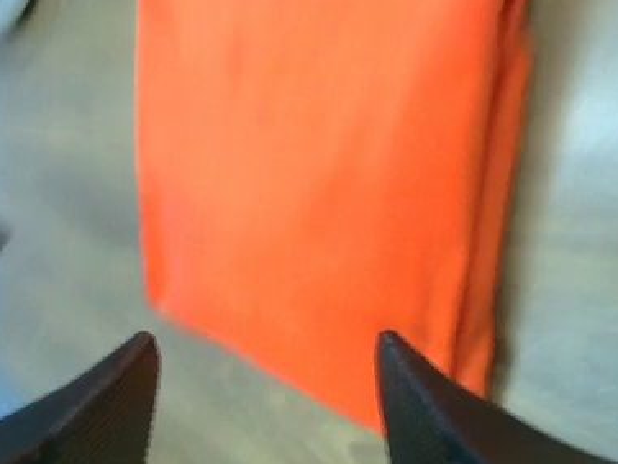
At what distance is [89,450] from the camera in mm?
97

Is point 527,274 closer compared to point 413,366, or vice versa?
point 413,366

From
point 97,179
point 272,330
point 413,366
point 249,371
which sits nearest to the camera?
point 413,366

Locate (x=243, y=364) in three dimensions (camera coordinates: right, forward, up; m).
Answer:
(-0.033, 0.316, -0.066)

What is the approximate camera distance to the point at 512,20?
194 millimetres

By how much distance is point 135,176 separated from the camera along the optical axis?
39.7 centimetres

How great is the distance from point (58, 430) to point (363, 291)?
6.24 inches

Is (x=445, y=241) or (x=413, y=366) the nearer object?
(x=413, y=366)

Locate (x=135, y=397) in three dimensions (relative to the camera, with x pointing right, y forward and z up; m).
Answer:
(-0.035, 0.126, -0.033)

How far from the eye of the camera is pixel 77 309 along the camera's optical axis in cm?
47.9

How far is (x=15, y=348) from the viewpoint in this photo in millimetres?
605

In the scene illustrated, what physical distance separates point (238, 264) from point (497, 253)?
135 millimetres

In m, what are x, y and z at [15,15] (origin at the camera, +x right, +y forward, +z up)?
(-0.249, 0.543, 0.183)

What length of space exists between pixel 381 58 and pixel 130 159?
226 millimetres

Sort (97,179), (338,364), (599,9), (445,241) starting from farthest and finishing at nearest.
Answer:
(97,179) > (338,364) > (445,241) > (599,9)

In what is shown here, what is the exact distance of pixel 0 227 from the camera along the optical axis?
0.623m

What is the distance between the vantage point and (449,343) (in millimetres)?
206

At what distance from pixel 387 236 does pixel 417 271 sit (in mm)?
17

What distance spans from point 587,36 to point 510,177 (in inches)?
1.75

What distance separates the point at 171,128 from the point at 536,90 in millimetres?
202

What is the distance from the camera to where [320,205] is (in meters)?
0.253

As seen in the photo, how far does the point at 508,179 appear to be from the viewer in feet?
0.653

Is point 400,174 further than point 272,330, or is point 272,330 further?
point 272,330
